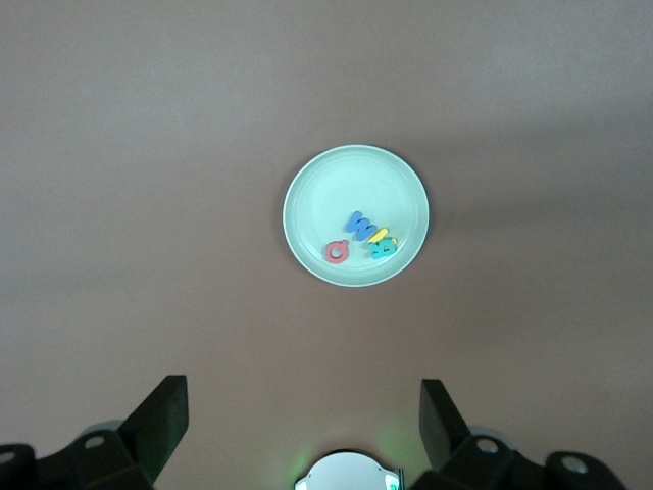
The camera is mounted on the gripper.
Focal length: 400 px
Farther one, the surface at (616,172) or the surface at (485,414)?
the surface at (485,414)
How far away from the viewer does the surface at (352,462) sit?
68.4 centimetres
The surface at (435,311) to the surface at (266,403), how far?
32.0 centimetres
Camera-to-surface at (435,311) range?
61.3 centimetres
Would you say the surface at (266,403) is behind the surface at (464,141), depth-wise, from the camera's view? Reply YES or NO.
YES
